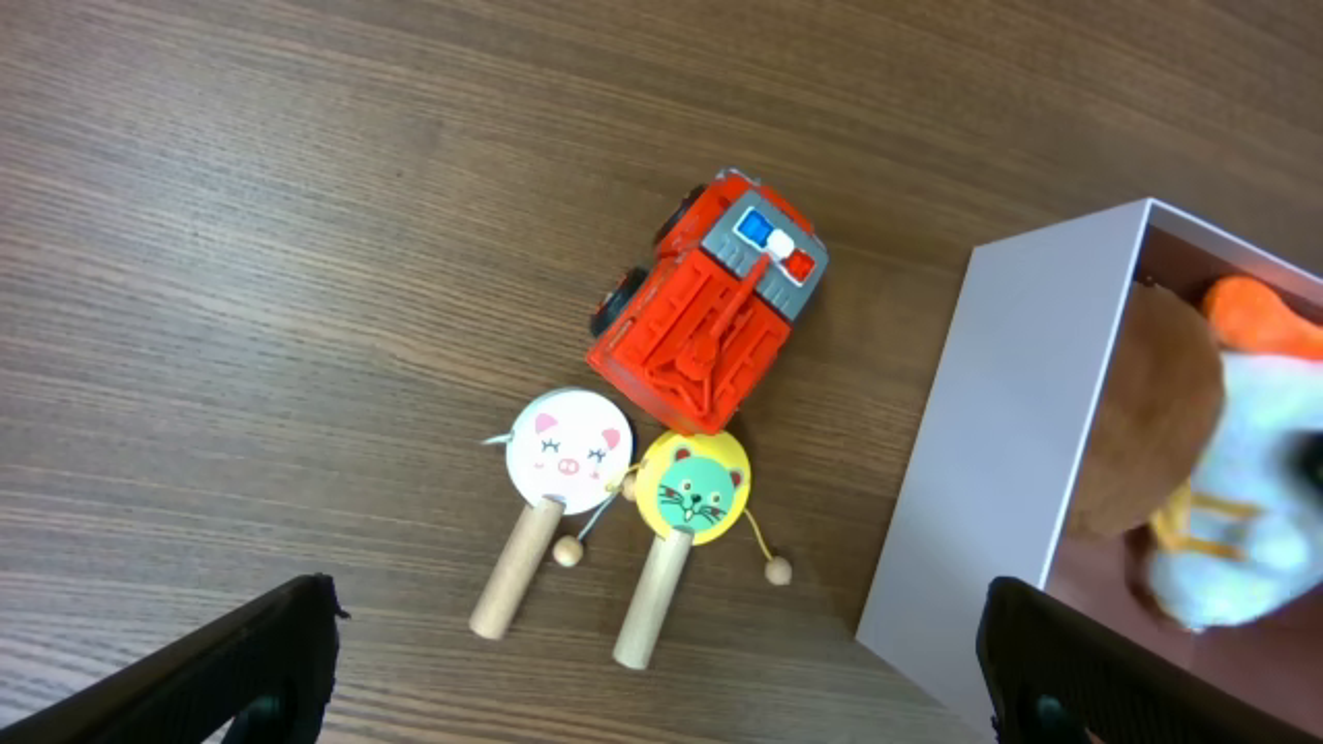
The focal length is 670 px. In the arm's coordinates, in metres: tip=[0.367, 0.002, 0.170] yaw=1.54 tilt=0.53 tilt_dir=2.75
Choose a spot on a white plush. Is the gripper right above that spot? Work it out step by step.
White plush: pixel (1251, 457)
Going straight down, the gripper lands at: (571, 475)
Offset right in the image ≈ 0.251 m
Offset up in the image ≈ 0.009 m
Image right, in the arm's axes = (cos(yaw), sin(yaw)) = (cos(1.54), sin(1.54)) = (0.031, 1.000)
Image up, in the arm's axes = (-sin(yaw), cos(yaw)) = (-1.000, 0.031)
Move = offset right × image right + offset up × image up = 0.251 × (0.031, 1.000) + 0.009 × (-1.000, 0.031) = (-0.001, 0.251) m
Goal = tip + move = (0.367, 0.002) + (-0.001, 0.251) = (0.366, 0.253) m
Length of the move = √((-0.001)² + 0.251²) = 0.251 m
Lined up (within 0.02 m)? 0.251 ≥ 0.02, so no
